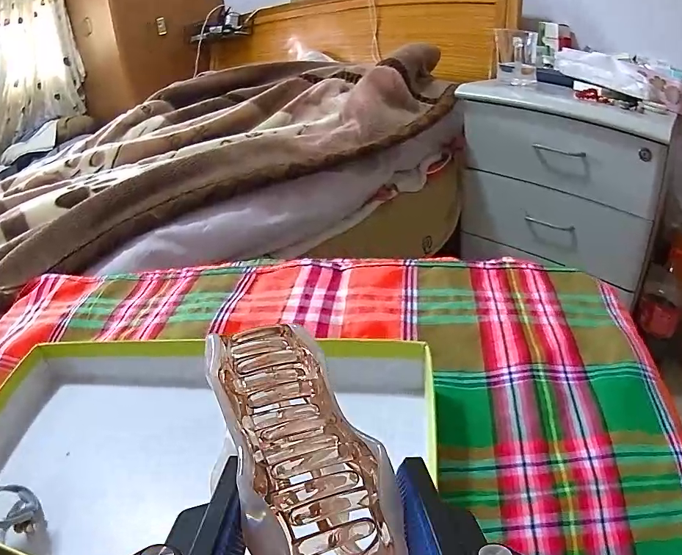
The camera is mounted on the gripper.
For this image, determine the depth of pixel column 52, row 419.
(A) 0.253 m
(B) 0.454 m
A
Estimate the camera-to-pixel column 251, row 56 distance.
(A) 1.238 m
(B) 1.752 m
B
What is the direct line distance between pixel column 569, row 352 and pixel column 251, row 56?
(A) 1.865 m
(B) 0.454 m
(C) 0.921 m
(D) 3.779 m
A
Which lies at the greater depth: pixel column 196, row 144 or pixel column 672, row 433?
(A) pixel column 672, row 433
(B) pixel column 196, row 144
B
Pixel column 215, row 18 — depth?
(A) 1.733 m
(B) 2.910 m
A
